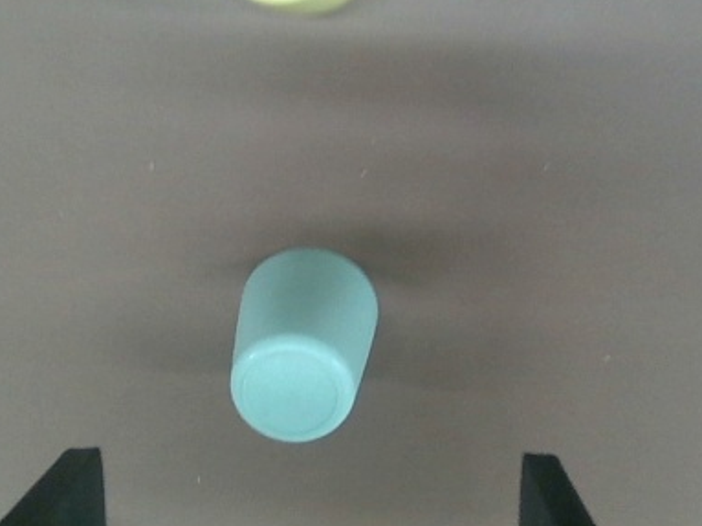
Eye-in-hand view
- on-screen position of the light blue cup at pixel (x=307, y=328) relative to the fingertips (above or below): above
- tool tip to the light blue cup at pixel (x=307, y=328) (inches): 6
